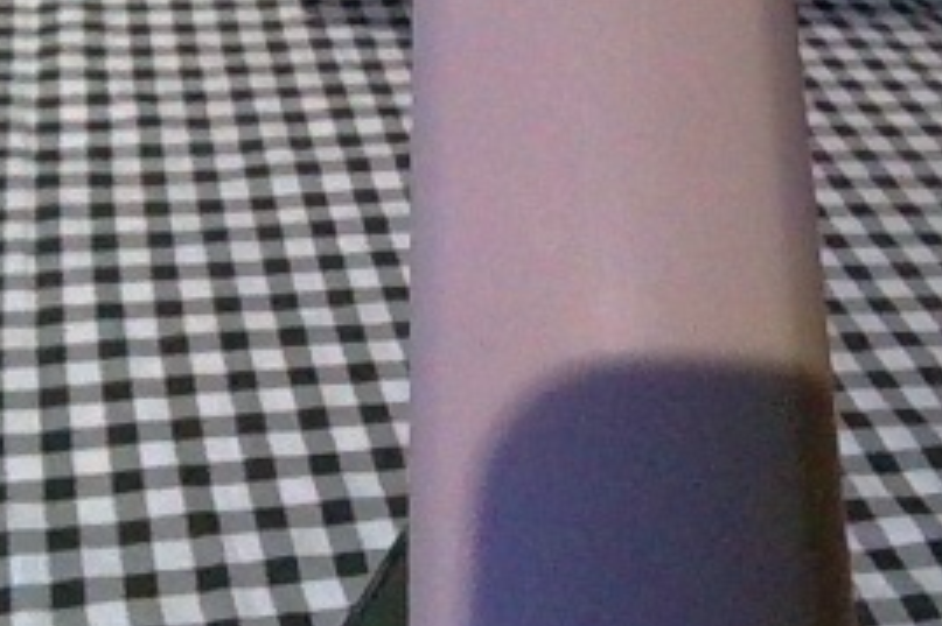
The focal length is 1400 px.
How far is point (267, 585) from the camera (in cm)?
42.1
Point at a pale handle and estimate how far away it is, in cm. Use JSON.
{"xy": [604, 96], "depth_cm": 7.9}
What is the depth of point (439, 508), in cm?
7.6
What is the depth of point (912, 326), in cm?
54.5
